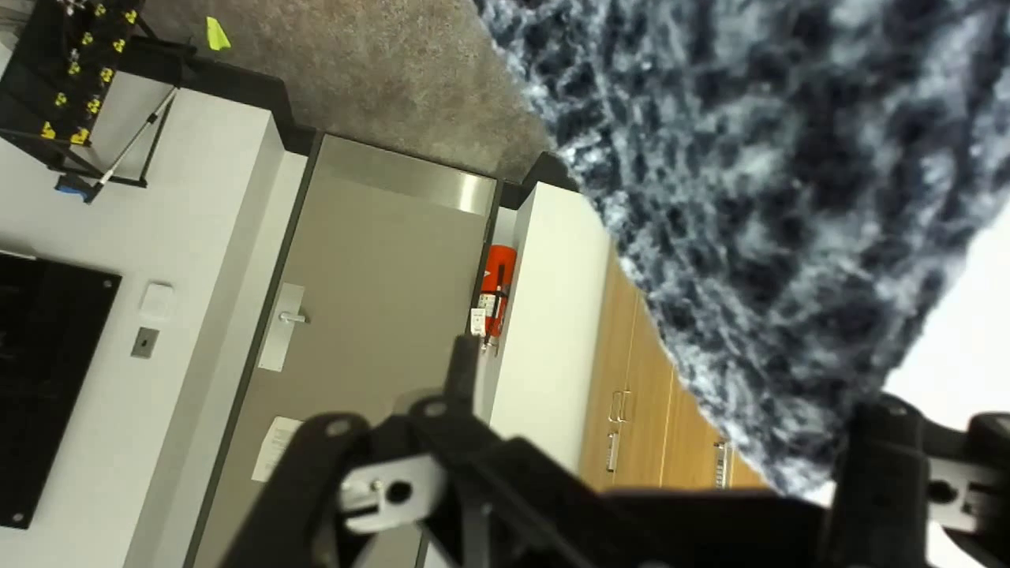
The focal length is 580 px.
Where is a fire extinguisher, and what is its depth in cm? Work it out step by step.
Pixel: (499, 270)
Edge pixels: (484, 344), (504, 246)
Apparent size = √((504 − 484)² + (344 − 246)²) = 100 px
Physical size ≈ 44.2 cm
Depth = focal length × physical size / apparent size = 580 × 44.2 / 100 = 256.4 cm
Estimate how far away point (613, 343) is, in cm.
213.7
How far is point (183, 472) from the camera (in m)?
2.191
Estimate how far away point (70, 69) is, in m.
1.900
